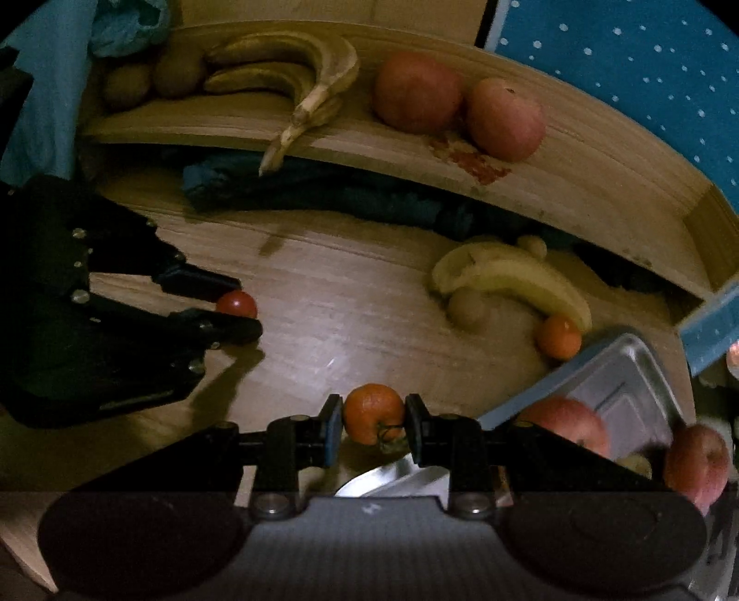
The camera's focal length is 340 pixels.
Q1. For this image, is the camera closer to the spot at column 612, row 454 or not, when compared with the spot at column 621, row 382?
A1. yep

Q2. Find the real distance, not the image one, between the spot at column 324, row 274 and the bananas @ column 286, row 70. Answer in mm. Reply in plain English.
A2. Measured in 3D, the distance from the spot at column 324, row 274 to the bananas @ column 286, row 70 is 177 millimeters.

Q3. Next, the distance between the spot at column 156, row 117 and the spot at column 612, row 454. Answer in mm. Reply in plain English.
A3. The segment joining the spot at column 156, row 117 and the spot at column 612, row 454 has a length of 471 millimeters.

